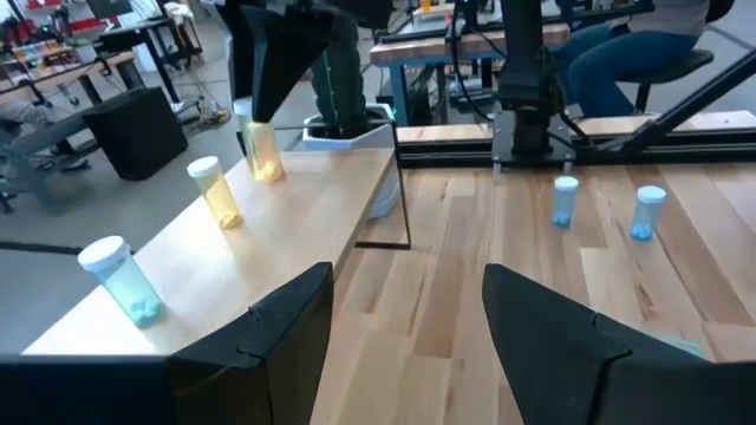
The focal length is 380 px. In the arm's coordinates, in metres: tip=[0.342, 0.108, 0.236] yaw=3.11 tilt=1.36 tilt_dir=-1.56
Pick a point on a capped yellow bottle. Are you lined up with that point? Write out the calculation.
Capped yellow bottle: pixel (261, 150)
Where the gripper would land if lowered straight down: below the picture
Offset right in the picture ≈ -0.146 m
Offset up in the picture ≈ 0.286 m
Picture right, in the arm's axes = (cos(yaw), sin(yaw)) = (cos(3.11), sin(3.11)) = (-1.000, 0.032)
Picture up, in the arm's axes = (-sin(yaw), cos(yaw)) = (-0.032, -1.000)
Move = offset right × picture right + offset up × picture up = -0.146 × (-1.000, 0.032) + 0.286 × (-0.032, -1.000) = (0.137, -0.291) m
Target = tip + move = (0.342, 0.108) + (0.137, -0.291) = (0.479, -0.183) m
Distance to move = √(0.137² + (-0.291)²) = 0.322 m
Lined up (within 0.02 m)? 0.322 ≥ 0.02, so no
